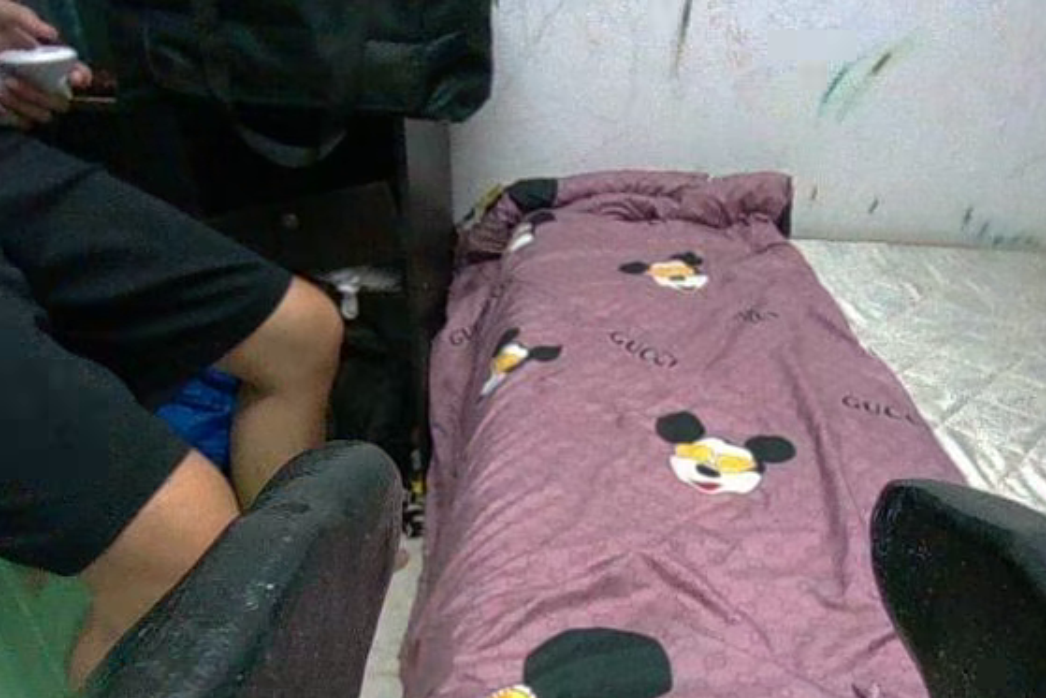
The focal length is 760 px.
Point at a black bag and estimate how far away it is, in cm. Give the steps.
Location: (274, 60)
Endpoints: (120, 83), (489, 83)
Span in the image = 489 - 120 = 369 px
Actual span ~ 44.3 cm
Depth = focal length * actual span / span in the image = 760 * 44.3 / 369 = 91.2 cm
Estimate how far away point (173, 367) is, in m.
0.80
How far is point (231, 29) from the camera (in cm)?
86.8
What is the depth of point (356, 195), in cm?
102.5
